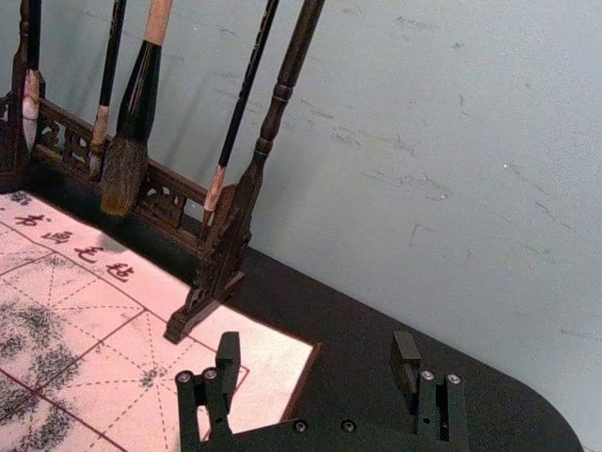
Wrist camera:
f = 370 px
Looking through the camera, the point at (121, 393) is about 240 millimetres away.
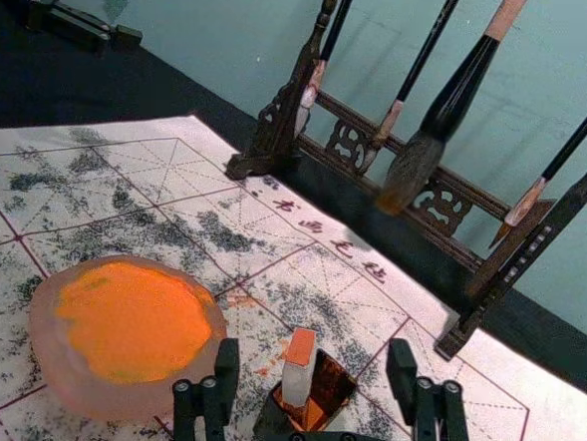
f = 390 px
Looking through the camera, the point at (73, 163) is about 325 millimetres away.
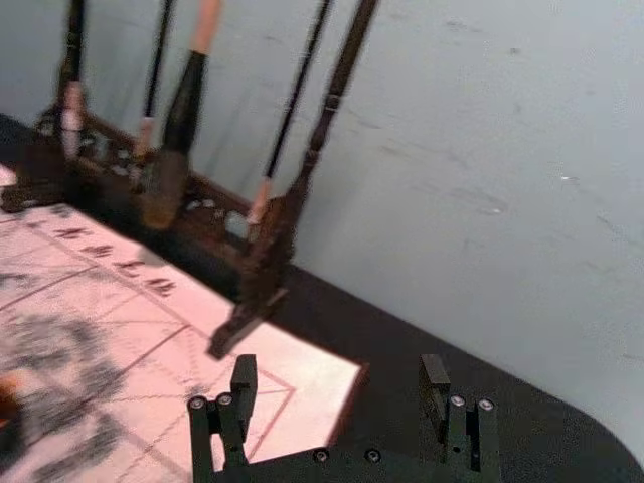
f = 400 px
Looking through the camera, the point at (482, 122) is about 359 millimetres away.
